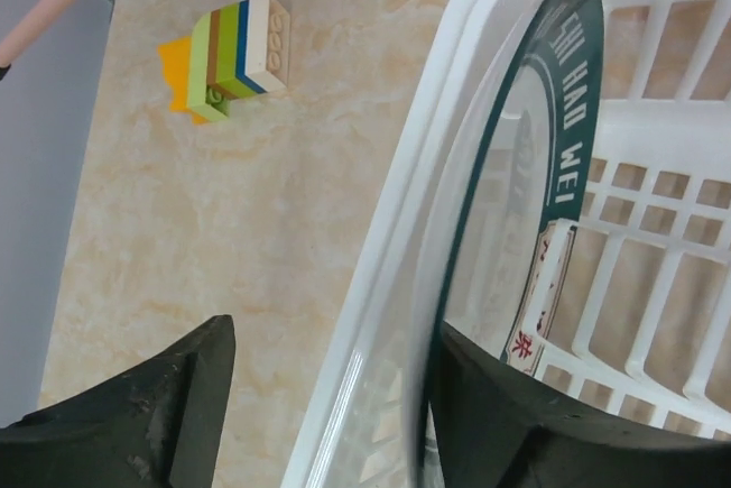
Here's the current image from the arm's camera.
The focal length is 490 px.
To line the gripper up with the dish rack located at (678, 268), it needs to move 18.4 centimetres right.
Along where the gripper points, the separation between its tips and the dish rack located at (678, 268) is 8.0 centimetres.
